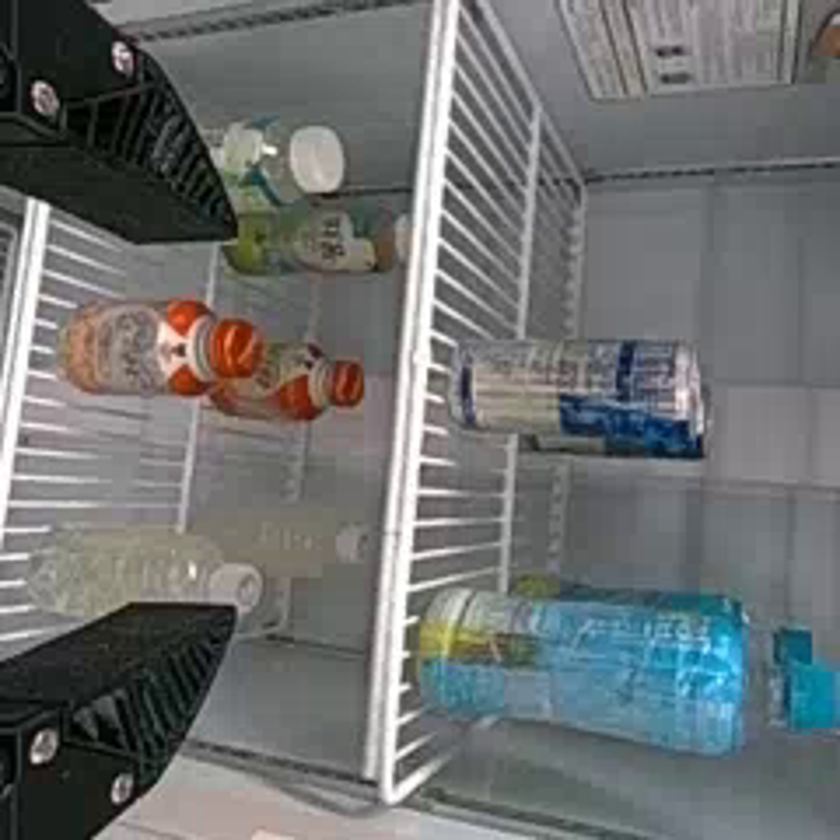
- For the red cap at (348, 376), the stationary target, which direction must the red-capped bottle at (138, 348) be moved horizontally in the image?
- right
- Is the red-capped bottle more than 0.03m wide?
- yep
